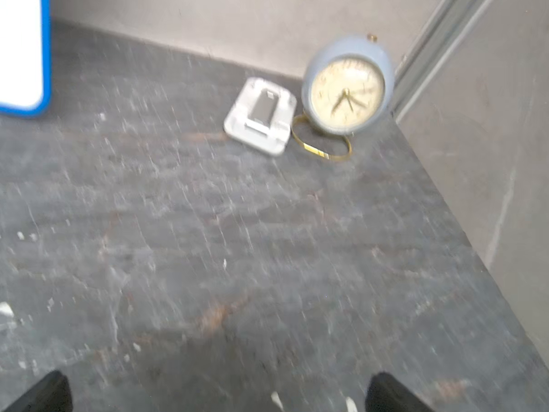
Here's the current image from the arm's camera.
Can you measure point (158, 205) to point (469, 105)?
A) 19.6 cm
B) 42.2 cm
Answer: B
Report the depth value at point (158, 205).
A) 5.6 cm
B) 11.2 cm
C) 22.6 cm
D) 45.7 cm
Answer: C
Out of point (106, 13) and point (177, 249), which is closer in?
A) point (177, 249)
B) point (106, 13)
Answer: A
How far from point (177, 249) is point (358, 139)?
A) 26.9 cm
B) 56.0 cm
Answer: A
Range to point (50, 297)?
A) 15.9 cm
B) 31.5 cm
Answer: A
